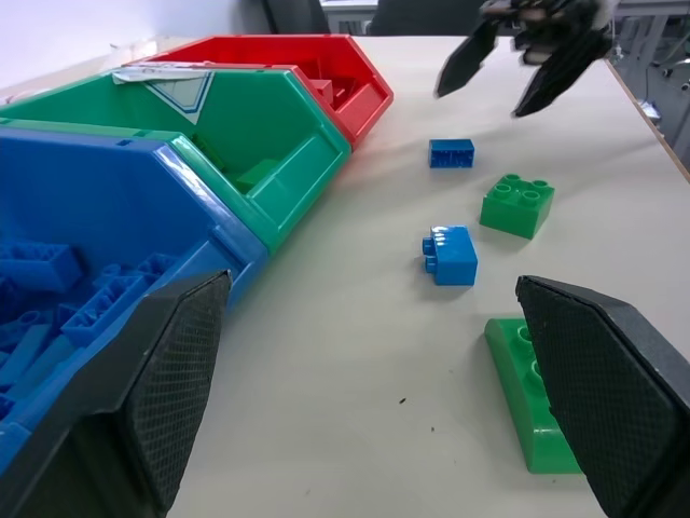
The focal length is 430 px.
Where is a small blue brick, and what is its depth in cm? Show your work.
Position in the image: (449, 248)
Edges: (426, 256), (475, 256)
Size in pixels = 475 - 426 = 49 px
Real size ~ 2.4 cm
Depth = focal length * real size / size in pixels = 430 * 2.4 / 49 = 21.1 cm
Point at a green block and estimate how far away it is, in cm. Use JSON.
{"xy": [547, 452], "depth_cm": 13.0}
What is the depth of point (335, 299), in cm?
20.8
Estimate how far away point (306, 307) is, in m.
0.204
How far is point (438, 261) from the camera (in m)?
0.205
